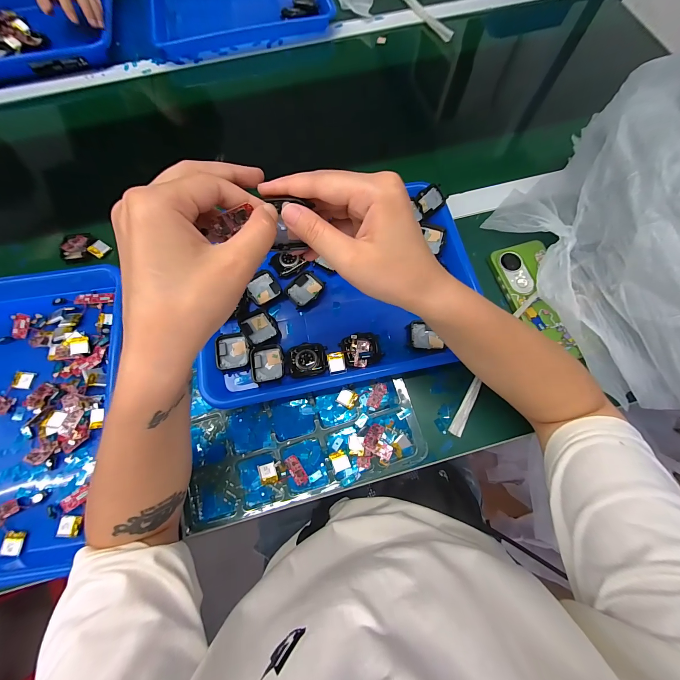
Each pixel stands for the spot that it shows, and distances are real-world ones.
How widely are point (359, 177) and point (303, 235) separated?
0.05m

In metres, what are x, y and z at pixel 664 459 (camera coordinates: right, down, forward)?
(0.608, 0.223, 0.555)

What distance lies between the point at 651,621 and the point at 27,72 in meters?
1.02

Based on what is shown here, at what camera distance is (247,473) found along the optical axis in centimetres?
32.0

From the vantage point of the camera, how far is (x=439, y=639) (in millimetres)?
201

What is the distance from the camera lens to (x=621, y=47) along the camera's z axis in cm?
54.6

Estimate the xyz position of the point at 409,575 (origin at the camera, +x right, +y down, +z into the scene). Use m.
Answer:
(0.061, 0.208, 0.262)

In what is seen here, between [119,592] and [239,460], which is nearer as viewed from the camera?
[119,592]

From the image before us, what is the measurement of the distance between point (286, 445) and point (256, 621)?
0.14m

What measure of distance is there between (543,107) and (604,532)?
3.039ft

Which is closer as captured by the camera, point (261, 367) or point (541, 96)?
point (261, 367)

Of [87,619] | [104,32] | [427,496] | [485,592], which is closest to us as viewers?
[87,619]

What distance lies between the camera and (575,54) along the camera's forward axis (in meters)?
0.64

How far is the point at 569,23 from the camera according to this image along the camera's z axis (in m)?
0.61

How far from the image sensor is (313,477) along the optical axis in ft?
1.03

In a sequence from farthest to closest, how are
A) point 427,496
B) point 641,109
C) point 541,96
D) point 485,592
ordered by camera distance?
point 541,96
point 427,496
point 641,109
point 485,592

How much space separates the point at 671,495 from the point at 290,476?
11.78 inches

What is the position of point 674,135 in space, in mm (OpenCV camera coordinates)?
(323, -197, 287)

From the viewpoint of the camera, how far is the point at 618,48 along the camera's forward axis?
1.808 feet

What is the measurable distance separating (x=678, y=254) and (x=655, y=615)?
1.009 feet

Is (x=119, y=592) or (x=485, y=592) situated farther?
(x=485, y=592)

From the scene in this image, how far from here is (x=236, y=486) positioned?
31.8 centimetres

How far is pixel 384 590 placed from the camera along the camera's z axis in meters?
0.25
